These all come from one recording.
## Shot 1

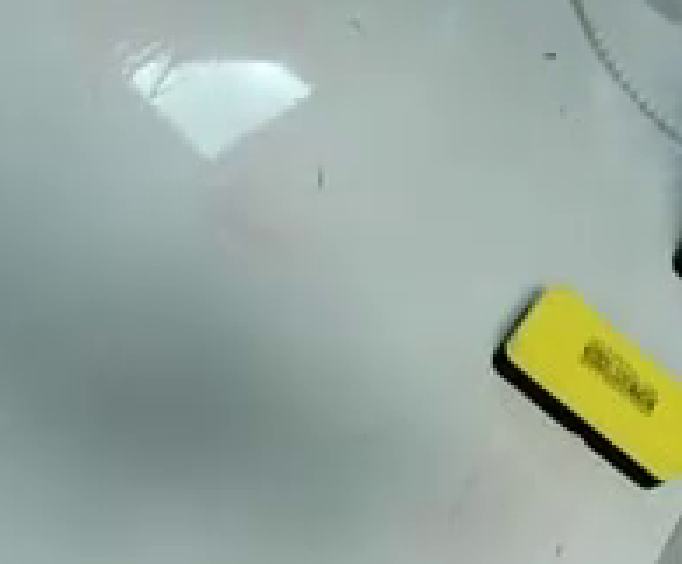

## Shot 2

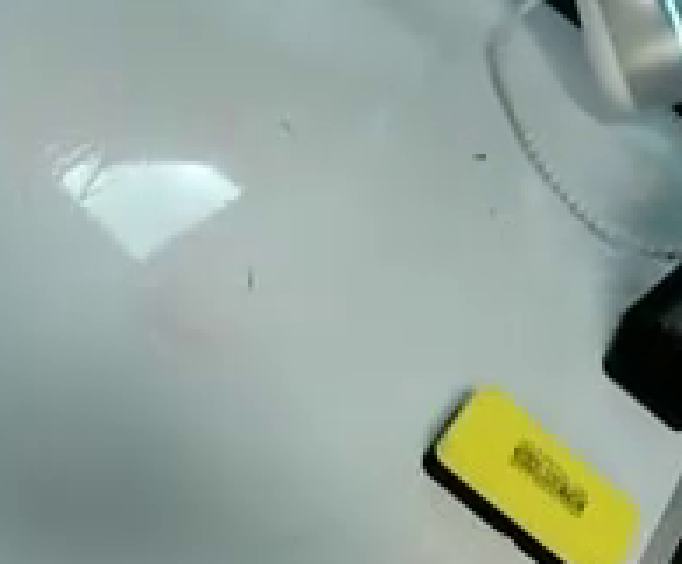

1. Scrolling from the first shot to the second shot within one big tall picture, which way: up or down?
up
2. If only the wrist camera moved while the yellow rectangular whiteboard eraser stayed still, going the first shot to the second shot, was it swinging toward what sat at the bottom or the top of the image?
the top
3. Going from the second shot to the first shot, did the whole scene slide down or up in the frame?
up
